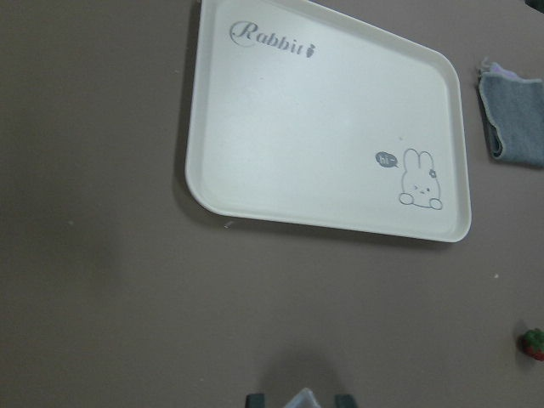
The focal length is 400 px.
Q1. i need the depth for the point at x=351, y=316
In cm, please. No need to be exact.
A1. Its depth is about 34 centimetres.

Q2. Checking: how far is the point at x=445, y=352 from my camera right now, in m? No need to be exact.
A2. 0.38 metres.

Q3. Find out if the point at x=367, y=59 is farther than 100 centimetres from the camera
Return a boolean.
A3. False

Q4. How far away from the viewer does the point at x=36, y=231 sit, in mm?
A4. Looks like 252 millimetres.

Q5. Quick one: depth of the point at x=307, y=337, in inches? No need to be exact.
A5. About 13 inches from the camera.

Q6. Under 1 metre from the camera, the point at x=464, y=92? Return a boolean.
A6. True

